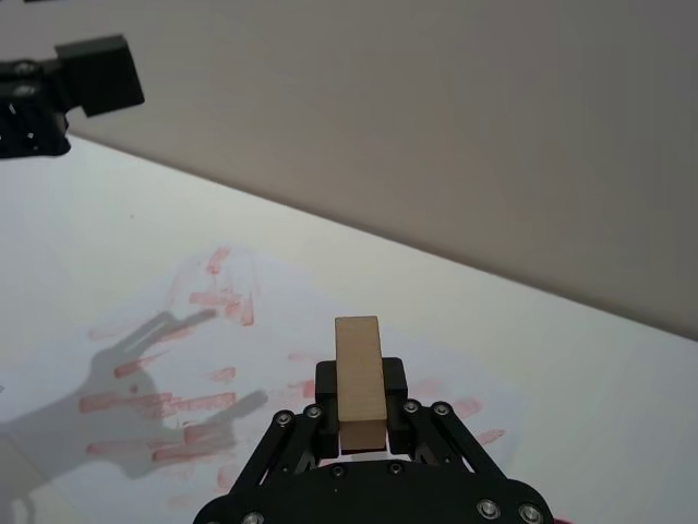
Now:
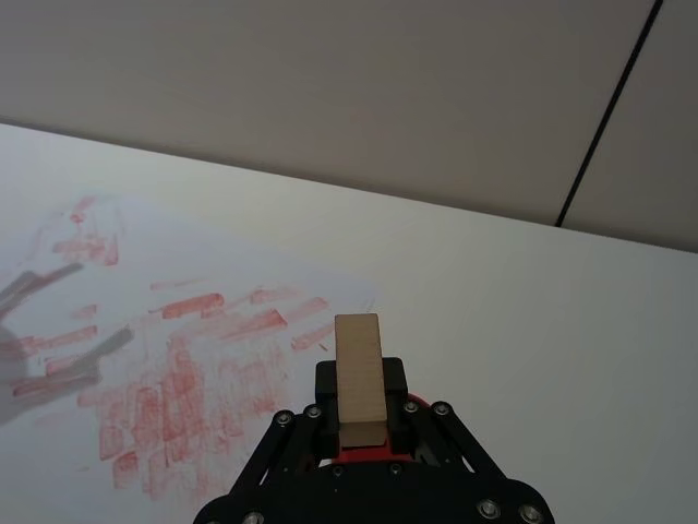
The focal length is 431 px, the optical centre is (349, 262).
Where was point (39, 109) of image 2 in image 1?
[175, 155]
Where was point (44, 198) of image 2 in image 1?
[181, 244]
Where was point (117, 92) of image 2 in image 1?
[258, 148]
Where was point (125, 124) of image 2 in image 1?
[257, 178]
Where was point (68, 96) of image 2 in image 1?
[207, 146]
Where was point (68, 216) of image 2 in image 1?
[204, 266]
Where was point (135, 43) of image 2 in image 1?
[291, 106]
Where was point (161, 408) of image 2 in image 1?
hidden
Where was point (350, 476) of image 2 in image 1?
on the gripper
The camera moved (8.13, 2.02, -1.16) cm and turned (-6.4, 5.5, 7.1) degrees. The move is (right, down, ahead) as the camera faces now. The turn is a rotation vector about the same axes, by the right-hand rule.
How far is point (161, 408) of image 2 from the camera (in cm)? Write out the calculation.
Same point in image 1: hidden, so can't triangulate
Depth ≈ 26.1 cm
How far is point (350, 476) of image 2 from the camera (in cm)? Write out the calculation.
Same point in image 1: it moves with the camera, so can't triangulate
Depth ≈ 11.0 cm
